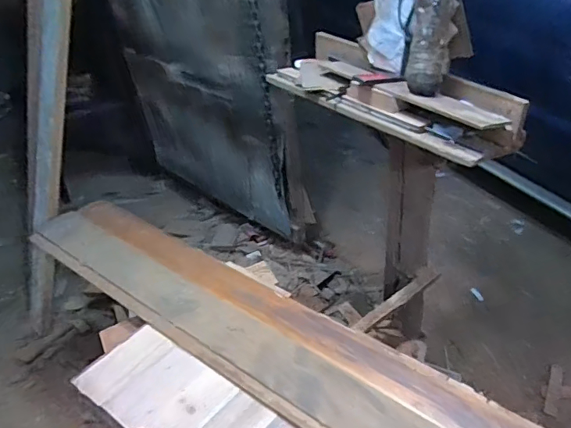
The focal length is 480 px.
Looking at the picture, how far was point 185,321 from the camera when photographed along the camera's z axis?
1.185 m

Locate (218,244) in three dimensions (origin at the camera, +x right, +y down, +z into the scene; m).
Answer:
(-0.312, 0.158, 2.413)

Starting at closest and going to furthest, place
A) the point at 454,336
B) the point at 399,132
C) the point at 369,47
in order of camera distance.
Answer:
1. the point at 399,132
2. the point at 369,47
3. the point at 454,336

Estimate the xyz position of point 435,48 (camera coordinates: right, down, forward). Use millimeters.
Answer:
(304, -332, 965)

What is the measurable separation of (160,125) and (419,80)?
1898 millimetres

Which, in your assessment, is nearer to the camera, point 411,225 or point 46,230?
point 411,225

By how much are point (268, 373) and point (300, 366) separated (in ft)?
0.226

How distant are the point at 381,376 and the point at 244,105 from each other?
1361 millimetres

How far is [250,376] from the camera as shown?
39.63 inches

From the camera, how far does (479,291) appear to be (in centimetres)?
222.5

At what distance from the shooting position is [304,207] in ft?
7.017

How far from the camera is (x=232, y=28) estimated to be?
6.514 ft

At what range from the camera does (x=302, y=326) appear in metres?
1.075

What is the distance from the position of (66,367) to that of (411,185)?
150.2cm

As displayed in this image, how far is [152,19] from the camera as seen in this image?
218.0 centimetres

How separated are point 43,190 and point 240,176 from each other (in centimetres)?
76.9

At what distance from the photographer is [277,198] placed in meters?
2.174

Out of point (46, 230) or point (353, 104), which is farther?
point (46, 230)

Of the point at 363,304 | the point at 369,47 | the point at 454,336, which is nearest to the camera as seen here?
the point at 369,47

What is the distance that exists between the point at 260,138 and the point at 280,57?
1.282 feet

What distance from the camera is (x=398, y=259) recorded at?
59.02 inches

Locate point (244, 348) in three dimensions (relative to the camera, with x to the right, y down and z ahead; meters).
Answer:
(-0.088, 0.301, 1.072)

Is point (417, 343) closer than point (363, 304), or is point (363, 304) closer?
point (417, 343)
